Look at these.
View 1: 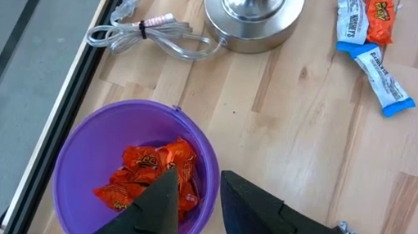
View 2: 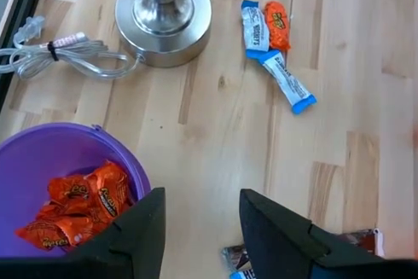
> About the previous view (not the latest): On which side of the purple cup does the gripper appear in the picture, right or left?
right
